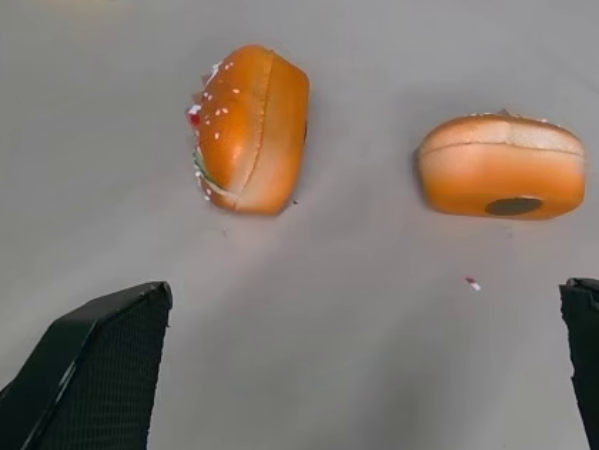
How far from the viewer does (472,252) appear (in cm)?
24.9

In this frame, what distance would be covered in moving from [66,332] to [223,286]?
15.2 cm

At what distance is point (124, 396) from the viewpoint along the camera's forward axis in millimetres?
80

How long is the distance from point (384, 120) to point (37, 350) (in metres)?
0.240

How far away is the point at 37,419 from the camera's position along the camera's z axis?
6.0 centimetres

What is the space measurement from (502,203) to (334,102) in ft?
0.321

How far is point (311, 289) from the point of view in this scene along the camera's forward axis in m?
0.229

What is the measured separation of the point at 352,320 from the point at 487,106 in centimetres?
15.6

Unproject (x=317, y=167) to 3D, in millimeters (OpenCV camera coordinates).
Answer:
(9, -26, 264)

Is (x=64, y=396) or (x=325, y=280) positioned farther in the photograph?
(x=325, y=280)

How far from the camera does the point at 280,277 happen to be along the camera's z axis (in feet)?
0.754

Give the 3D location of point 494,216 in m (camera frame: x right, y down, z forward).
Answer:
(0.092, -0.004, 0.261)

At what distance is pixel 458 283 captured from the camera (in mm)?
239

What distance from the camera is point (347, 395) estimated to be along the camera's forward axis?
203 mm

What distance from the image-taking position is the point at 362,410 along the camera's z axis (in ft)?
0.655

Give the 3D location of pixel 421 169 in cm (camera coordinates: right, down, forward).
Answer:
(5.8, -2.6, 26.6)

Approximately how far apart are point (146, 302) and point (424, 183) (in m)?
0.195

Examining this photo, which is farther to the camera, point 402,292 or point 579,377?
point 402,292

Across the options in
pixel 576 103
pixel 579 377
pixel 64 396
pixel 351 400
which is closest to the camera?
pixel 64 396

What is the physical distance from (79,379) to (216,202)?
17.5 cm

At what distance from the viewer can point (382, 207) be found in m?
0.257

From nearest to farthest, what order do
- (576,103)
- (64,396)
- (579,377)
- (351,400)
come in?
(64,396) < (579,377) < (351,400) < (576,103)

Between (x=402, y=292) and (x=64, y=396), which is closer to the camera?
(x=64, y=396)
